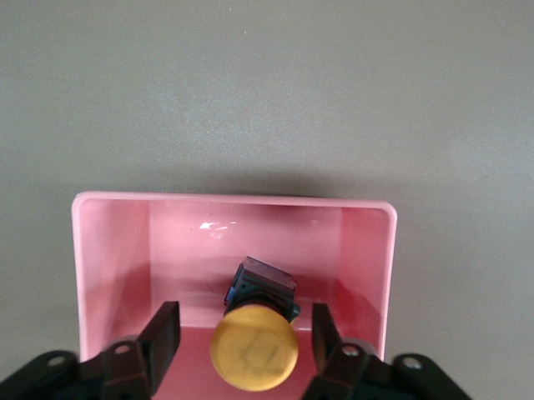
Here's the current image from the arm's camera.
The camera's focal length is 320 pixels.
Prompt: how far sideways is the pink-red box at pixel <108, 250> from the tool tip
[centimetres]
Response: left 7.2 centimetres

Prompt: how far sideways is the yellow button at pixel <254, 349> from the tool tip
[centimetres]
Response: right 0.4 centimetres

Prompt: In gripper-forward terms, how far away is the pink-red box at pixel <108, 250> from the tips, in centimetres?
Response: 0.8 centimetres

Prompt: Can you tell how far the yellow button at pixel <254, 349> is from the camera, in centimetres?
Response: 13.8 centimetres

